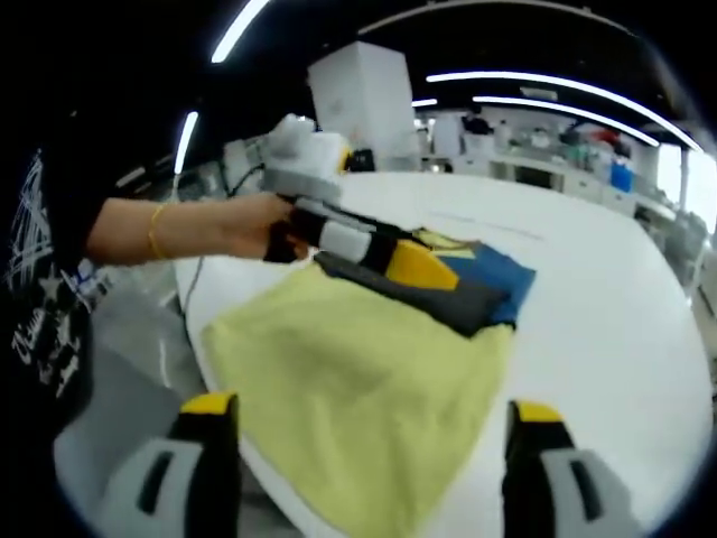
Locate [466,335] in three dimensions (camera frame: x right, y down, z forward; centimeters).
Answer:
(10.4, 4.7, 23.1)

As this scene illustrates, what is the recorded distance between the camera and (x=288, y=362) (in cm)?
24.2

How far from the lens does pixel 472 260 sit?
0.343 meters

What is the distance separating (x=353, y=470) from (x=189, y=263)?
780mm

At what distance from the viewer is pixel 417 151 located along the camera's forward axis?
2.333 meters

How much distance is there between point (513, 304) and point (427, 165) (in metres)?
3.438

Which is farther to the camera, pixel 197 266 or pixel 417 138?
pixel 417 138

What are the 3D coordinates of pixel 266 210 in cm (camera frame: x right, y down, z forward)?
(-8.5, -6.8, 17.5)

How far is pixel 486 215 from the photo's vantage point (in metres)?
0.514

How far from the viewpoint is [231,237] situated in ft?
0.586

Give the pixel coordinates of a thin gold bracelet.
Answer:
(151, 232)

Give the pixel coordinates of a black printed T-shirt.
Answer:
(40, 303)

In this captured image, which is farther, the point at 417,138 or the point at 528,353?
the point at 417,138

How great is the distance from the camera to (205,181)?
12.971 ft

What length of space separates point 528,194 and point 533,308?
0.686m

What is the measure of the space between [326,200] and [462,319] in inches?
7.34

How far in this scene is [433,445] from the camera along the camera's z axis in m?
0.149

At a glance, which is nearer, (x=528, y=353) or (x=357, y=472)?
(x=357, y=472)

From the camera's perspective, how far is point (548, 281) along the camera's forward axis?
279 mm
